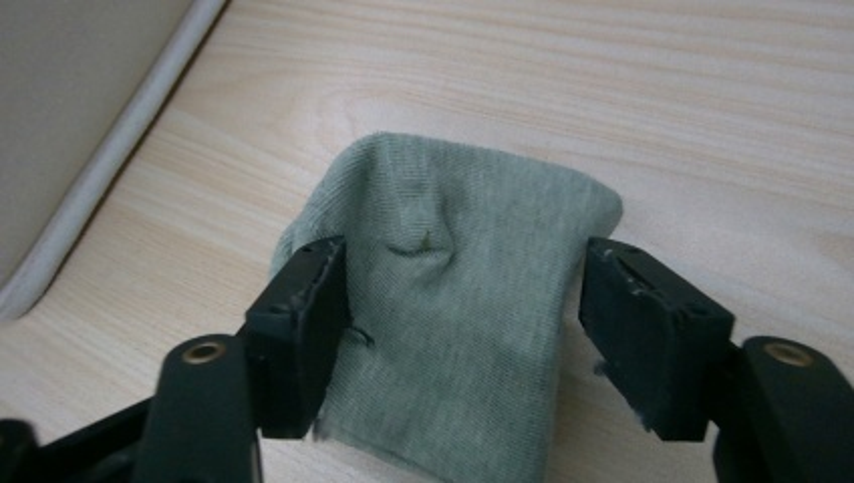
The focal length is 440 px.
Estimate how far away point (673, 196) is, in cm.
13.5
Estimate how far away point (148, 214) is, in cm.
17.5
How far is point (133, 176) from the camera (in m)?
0.183
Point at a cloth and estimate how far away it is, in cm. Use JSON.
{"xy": [466, 222], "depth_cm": 10.9}
